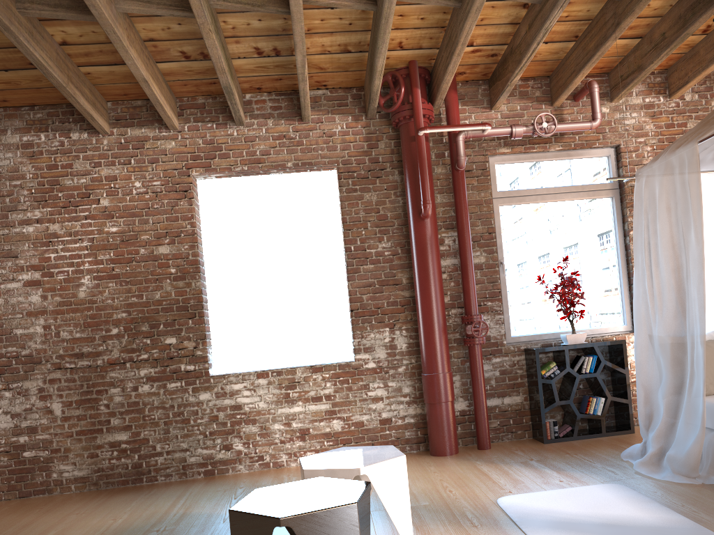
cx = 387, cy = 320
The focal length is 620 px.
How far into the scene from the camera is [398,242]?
5.64 metres

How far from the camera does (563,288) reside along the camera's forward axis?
218 inches

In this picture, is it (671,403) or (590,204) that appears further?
(590,204)

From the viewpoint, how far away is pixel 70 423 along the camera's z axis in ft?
17.5

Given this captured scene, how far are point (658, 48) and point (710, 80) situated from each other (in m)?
1.35

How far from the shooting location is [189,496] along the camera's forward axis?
15.7ft

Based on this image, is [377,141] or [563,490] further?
[377,141]

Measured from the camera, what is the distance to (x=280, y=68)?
16.8ft

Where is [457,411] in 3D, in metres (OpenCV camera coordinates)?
(0.65, 0.83, 5.65)

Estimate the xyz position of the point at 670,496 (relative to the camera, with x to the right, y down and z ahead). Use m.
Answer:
(1.68, 1.04, 3.64)

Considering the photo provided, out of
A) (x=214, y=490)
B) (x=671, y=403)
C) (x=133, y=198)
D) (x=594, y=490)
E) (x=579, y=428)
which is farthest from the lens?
(x=579, y=428)

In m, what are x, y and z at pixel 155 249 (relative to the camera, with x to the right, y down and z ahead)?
(-2.05, -0.63, 5.42)

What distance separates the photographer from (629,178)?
4495 millimetres

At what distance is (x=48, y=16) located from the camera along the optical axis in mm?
3914

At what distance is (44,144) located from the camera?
5347 millimetres

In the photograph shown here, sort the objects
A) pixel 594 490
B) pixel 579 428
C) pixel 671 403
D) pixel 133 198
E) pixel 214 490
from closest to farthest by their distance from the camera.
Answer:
pixel 594 490 < pixel 671 403 < pixel 214 490 < pixel 133 198 < pixel 579 428

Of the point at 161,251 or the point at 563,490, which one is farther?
the point at 161,251

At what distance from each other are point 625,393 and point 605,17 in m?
3.13

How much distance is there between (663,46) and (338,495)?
4486 mm

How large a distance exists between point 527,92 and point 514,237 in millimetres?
1356

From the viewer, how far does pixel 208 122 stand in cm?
550

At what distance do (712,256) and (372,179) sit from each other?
288 cm

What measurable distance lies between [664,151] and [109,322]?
4644mm
